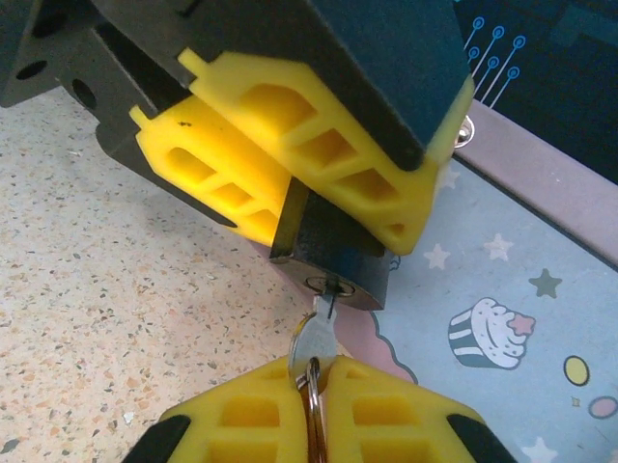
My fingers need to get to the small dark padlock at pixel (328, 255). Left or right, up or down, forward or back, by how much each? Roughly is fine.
Right 2 mm, up 34 mm, back 0 mm.
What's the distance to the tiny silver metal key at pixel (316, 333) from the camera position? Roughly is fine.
Roughly 85 mm.
